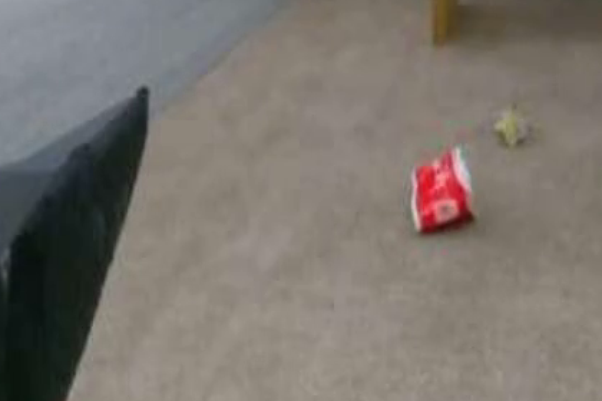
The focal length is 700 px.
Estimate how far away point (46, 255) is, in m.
0.100
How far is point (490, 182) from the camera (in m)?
1.196
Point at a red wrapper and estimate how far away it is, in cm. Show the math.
Position in the image: (442, 191)
Endpoints: (410, 200), (470, 182)
Size in pixels = sqrt((470 - 410)^2 + (200 - 182)^2) = 63 px
True size: about 9.8 cm
Depth = focal length * true size / size in pixels = 700 * 9.8 / 63 = 108.9 cm
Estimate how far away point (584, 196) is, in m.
1.140
